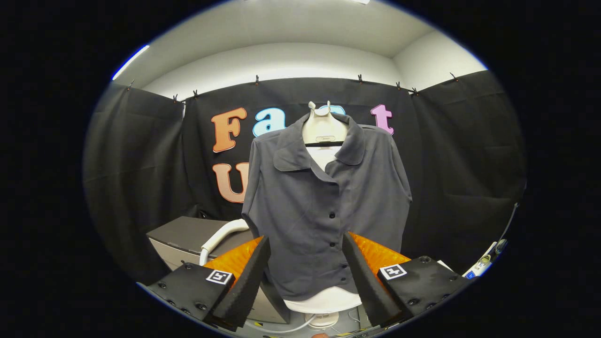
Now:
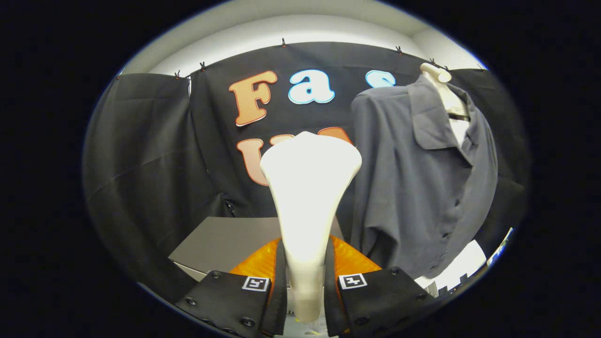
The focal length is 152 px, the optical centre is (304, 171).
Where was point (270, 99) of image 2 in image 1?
[239, 133]
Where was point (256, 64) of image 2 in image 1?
[233, 99]
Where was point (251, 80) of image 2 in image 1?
[228, 115]
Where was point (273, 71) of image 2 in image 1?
[244, 108]
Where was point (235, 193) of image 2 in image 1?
[209, 205]
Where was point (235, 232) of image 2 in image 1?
[196, 225]
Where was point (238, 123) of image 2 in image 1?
[215, 149]
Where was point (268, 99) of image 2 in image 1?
[237, 132]
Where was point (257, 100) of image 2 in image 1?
[230, 133]
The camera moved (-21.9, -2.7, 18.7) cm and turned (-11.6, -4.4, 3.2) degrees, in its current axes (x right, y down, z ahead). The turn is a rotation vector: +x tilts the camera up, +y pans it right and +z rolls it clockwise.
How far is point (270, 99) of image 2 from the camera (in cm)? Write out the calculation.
Same point in image 1: (239, 133)
Lens distortion: too large to triangulate
Depth ≈ 73.0 cm
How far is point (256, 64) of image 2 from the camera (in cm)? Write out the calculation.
Same point in image 1: (233, 99)
Lens distortion: too large to triangulate
Depth ≈ 64.3 cm
